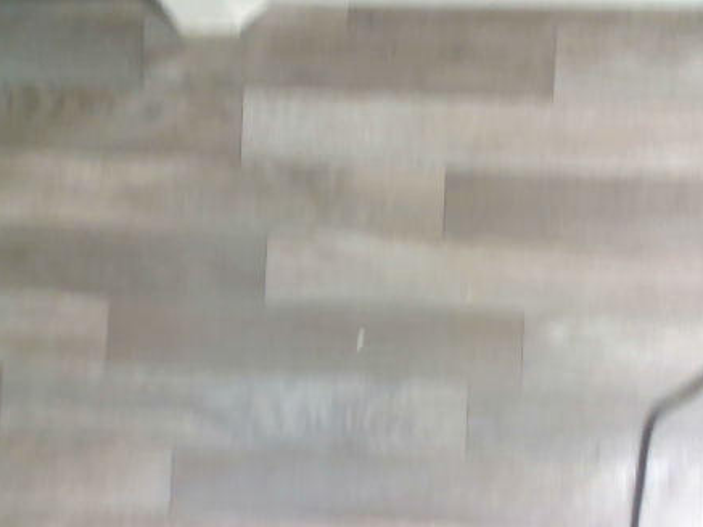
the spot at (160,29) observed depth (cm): 97.8
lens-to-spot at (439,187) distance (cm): 94.8
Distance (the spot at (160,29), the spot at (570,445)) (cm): 56.8
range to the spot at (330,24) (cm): 96.6
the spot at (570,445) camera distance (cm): 91.9
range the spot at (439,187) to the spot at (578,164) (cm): 13.5
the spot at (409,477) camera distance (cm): 92.8
